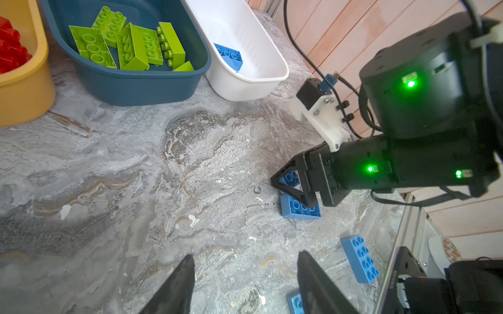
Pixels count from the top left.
In the wrist camera image, what side-to-side and up-down translation aligns the tool tip with the blue lego located at [360, 259]? Tell me briefly.

Translate 187 mm to the right and 180 mm down.

I need the distance from the fingertips to the blue brick located at [294, 209]. Tell me briefly.

The gap is 195 mm.

How deep is the blue lego located at [360, 259] relative to the fingertips, in the gripper's pointing direction? Tell me briefly.

127 mm from the fingertips.

